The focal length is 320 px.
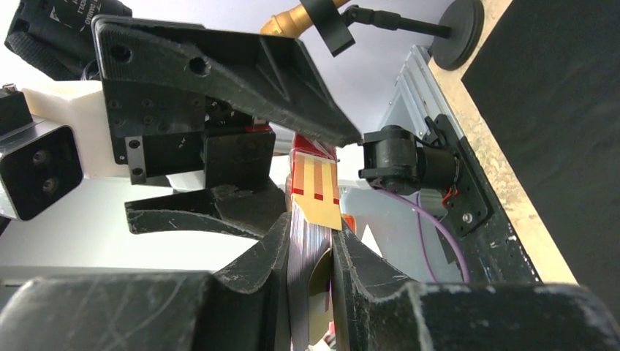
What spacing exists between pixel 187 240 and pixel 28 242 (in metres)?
1.172

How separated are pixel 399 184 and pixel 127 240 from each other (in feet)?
8.696

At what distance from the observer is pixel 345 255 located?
3.61 inches

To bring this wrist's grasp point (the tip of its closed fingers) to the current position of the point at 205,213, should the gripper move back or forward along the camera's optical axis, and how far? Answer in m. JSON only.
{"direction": "forward", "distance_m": 0.052}

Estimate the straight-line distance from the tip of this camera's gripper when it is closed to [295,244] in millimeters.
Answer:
38

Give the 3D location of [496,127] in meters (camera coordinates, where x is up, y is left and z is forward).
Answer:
(0.069, -0.239, 0.416)

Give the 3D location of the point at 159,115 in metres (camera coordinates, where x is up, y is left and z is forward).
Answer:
(0.036, 0.087, 0.176)

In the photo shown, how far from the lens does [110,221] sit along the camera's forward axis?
2.570 metres

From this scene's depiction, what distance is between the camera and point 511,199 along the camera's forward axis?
38.4 centimetres

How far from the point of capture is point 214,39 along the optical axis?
15.8 centimetres

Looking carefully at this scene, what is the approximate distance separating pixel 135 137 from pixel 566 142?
38.7 cm

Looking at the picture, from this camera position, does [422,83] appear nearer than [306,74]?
No

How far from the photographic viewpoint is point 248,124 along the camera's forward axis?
219 millimetres

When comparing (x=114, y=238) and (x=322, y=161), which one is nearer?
(x=322, y=161)

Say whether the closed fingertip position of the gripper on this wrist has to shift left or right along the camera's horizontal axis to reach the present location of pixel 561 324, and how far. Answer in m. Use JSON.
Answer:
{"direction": "right", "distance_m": 0.026}

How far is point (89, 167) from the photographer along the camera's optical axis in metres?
0.179

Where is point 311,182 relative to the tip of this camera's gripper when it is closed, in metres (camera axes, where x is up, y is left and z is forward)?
(0.025, 0.000, -0.008)

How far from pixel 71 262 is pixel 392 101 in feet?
8.824

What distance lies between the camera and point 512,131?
39.0cm

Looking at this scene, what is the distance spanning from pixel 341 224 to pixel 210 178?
12.2cm

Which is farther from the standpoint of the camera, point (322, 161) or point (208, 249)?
point (208, 249)

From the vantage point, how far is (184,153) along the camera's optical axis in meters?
0.205

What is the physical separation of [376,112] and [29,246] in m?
2.905

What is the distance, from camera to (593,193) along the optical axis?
0.293 metres

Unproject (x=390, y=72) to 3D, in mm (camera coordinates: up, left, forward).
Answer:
(234, -162, 687)

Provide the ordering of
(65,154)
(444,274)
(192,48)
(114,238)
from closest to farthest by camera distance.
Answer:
1. (192,48)
2. (65,154)
3. (444,274)
4. (114,238)

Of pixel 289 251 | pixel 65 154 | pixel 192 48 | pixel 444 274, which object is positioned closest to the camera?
pixel 289 251
